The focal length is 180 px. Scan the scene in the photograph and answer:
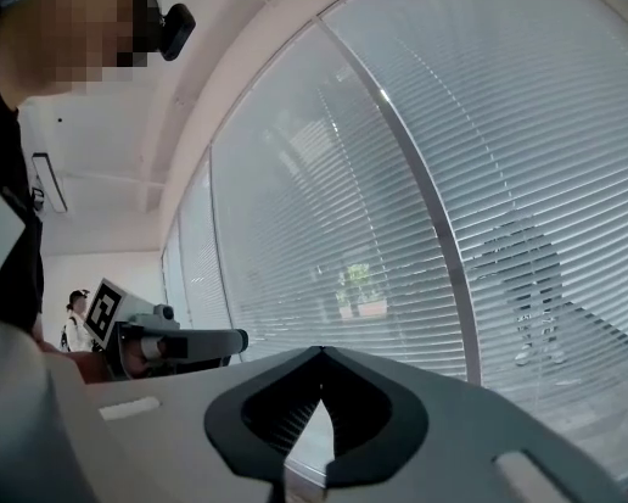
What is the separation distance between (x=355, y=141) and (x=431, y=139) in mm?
216

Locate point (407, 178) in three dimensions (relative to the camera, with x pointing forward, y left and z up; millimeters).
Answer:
(410, -228, 184)

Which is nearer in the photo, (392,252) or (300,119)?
(392,252)

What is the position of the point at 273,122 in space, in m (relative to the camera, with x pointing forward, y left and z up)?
(0.754, 0.194, 0.594)

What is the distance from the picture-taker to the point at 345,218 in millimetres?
535

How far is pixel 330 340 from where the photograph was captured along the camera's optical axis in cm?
57.0

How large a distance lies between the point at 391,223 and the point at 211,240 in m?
1.107

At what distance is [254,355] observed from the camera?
2.855ft

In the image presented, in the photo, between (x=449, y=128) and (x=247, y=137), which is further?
(x=247, y=137)

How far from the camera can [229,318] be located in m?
1.005

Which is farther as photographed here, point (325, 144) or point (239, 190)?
point (239, 190)

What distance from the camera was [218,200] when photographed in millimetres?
1092

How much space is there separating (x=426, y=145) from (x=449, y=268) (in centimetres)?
30.3

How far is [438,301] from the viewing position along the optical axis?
1.209ft

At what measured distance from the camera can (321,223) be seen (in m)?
0.589

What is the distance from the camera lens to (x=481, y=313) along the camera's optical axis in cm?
30.0

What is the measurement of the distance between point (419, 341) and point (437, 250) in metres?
0.235

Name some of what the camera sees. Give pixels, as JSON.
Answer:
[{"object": "blinds", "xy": [523, 173]}]
